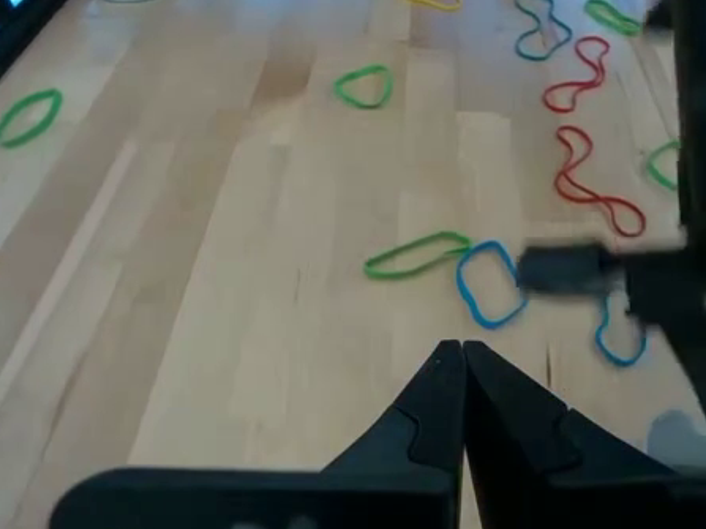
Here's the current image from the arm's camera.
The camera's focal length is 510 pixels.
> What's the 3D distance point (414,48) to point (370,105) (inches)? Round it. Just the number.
4
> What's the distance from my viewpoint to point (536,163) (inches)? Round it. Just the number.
16
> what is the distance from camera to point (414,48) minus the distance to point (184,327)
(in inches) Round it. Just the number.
7
